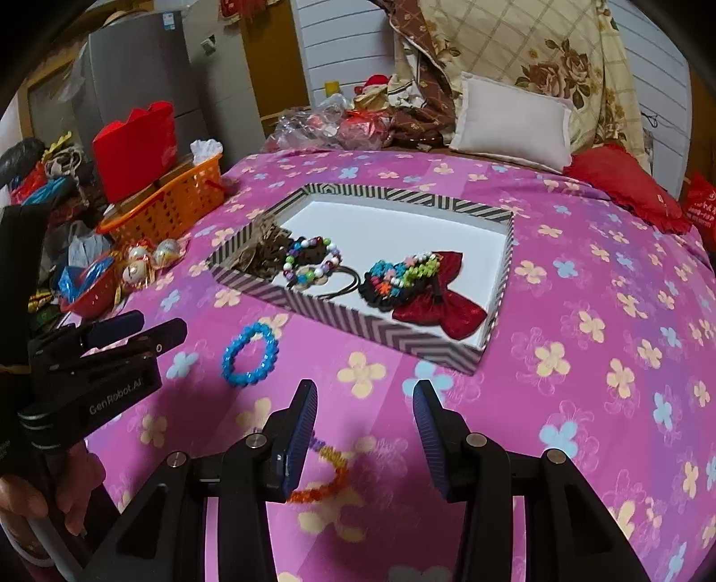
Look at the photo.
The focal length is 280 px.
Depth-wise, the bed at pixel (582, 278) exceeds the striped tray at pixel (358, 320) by 1.4 in.
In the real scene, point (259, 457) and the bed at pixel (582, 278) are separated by 14.4 in, point to point.
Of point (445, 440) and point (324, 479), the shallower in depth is point (445, 440).
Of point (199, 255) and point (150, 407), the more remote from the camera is point (199, 255).
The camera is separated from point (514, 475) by 2.5 in.
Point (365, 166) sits 22.1 in from the camera.
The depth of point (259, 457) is 2.7 in.
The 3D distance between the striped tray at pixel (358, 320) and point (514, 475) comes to 6.7 in.
